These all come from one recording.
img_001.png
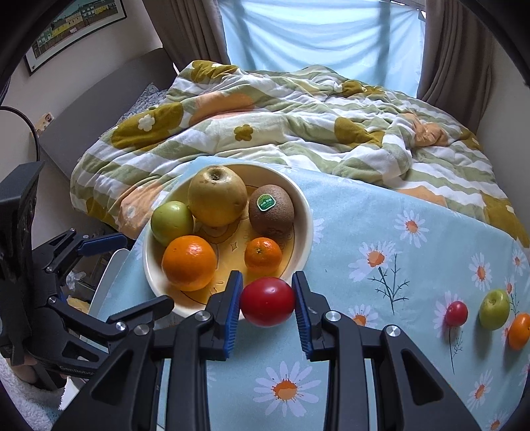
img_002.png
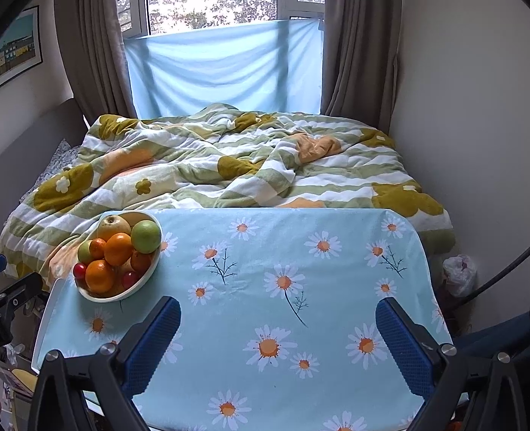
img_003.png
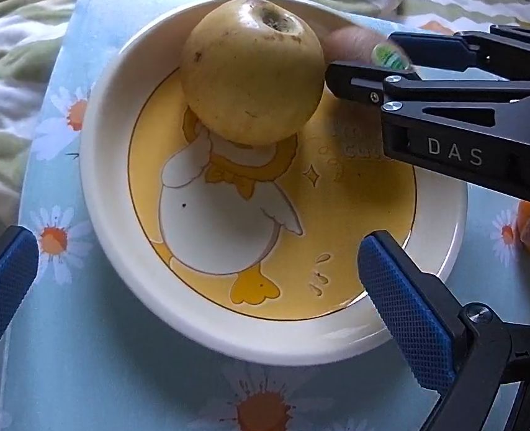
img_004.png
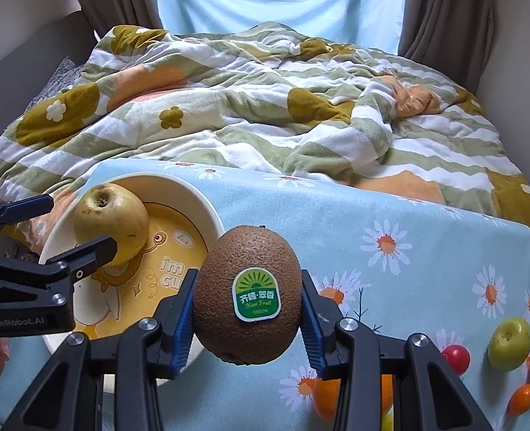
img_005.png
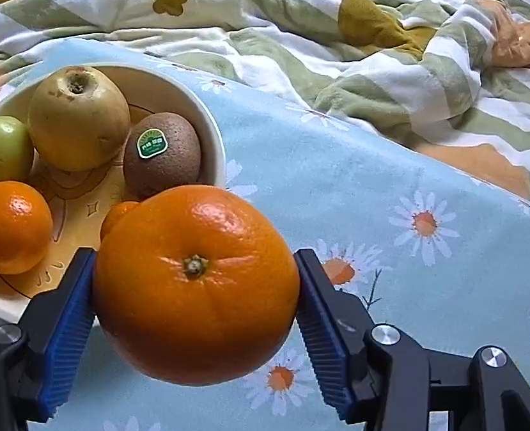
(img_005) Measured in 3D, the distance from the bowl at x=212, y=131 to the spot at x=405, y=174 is 14.6 cm.
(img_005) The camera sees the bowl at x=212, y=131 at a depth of 24.1 cm.
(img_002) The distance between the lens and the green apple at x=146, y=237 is 33.1 cm.
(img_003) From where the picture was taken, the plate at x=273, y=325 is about 16.8 cm away.
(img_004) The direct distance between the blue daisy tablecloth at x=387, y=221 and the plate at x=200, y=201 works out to 17.7 cm.
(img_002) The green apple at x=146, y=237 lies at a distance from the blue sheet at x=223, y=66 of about 139.2 cm.
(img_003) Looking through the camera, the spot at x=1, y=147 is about 32.8 cm away.
